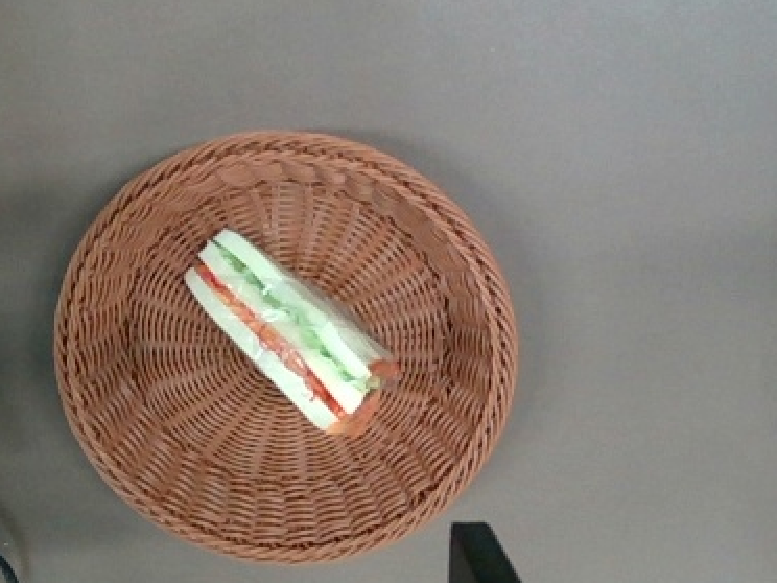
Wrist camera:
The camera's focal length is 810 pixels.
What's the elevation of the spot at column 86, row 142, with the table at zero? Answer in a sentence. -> Measured up from the table, the spot at column 86, row 142 is at 0.0 cm.
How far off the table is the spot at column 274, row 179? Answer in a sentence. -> Relative to the table, the height of the spot at column 274, row 179 is 1.7 cm.
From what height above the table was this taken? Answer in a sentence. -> The camera is 53.3 cm above the table.
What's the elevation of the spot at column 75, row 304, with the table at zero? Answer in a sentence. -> The spot at column 75, row 304 is 5.6 cm above the table.
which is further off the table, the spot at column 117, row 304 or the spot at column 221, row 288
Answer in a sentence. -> The one that's higher is the spot at column 221, row 288.
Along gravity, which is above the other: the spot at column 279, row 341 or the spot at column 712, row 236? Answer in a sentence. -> Of the spot at column 279, row 341 and the spot at column 712, row 236, the spot at column 279, row 341 is higher.
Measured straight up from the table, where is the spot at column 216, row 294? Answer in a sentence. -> Relative to the table, the height of the spot at column 216, row 294 is 5.7 cm.
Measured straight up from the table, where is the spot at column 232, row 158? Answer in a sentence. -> The spot at column 232, row 158 is 5.7 cm above the table.
